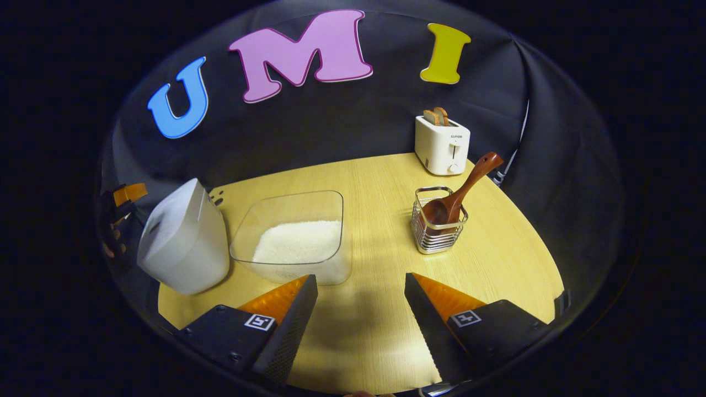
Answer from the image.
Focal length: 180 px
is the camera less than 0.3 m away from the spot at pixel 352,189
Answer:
no
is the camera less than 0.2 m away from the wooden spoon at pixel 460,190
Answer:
no
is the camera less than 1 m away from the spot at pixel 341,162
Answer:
yes
